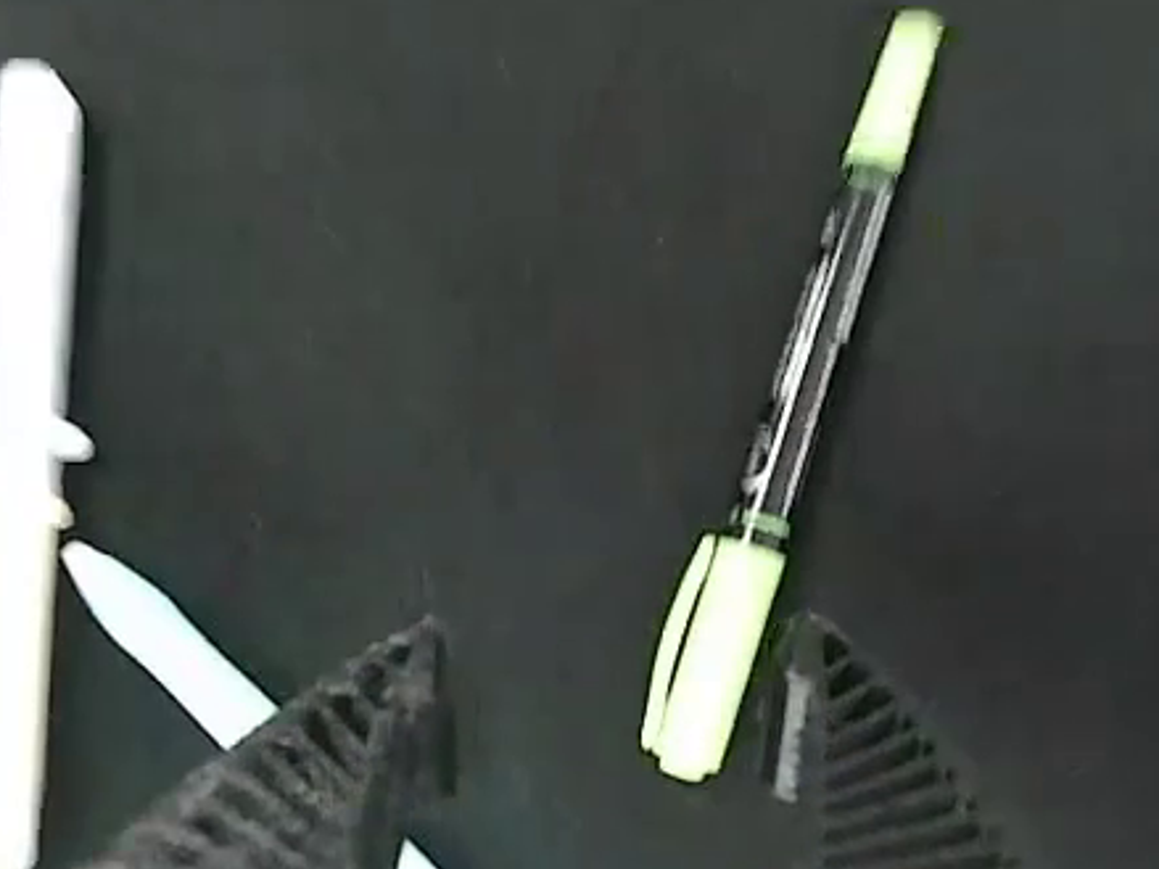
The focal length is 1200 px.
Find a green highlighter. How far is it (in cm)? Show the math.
Pixel: (795, 394)
Edge pixels: (670, 775), (898, 13)
Apparent size = √((898 − 670)² + (775 − 13)²) = 795 px
True size ≈ 14.2 cm
Depth = focal length × true size ÷ apparent size = 1200 × 14.2 ÷ 795 = 21.4 cm
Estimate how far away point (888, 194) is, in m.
0.21
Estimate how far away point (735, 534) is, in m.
0.21
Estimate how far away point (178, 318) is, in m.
0.22
